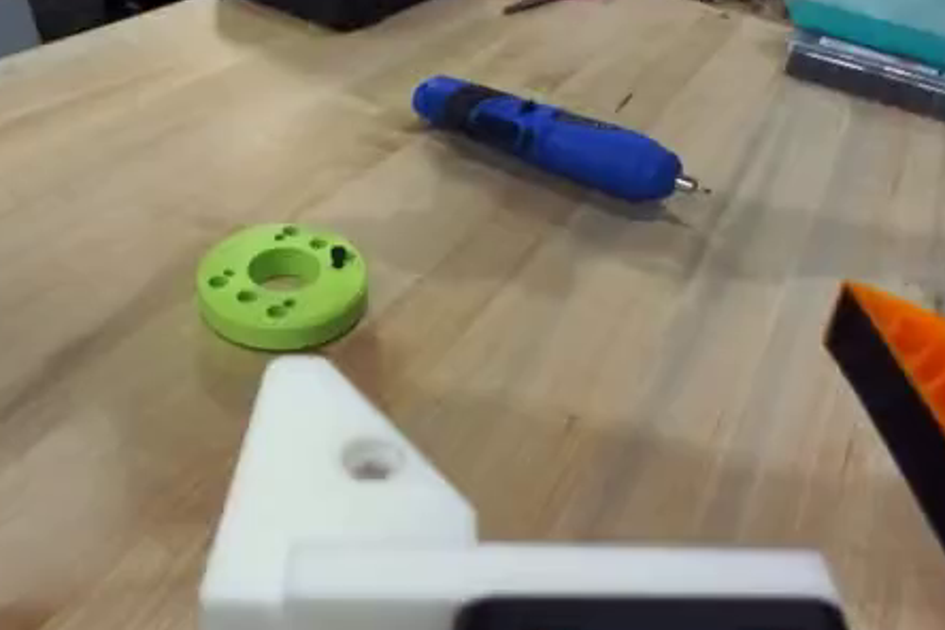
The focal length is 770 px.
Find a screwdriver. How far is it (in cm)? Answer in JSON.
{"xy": [586, 150], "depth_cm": 52.9}
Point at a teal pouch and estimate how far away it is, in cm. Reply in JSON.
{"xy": [931, 1], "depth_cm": 73.0}
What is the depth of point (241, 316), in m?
0.38
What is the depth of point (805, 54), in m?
0.75
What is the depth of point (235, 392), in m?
0.37
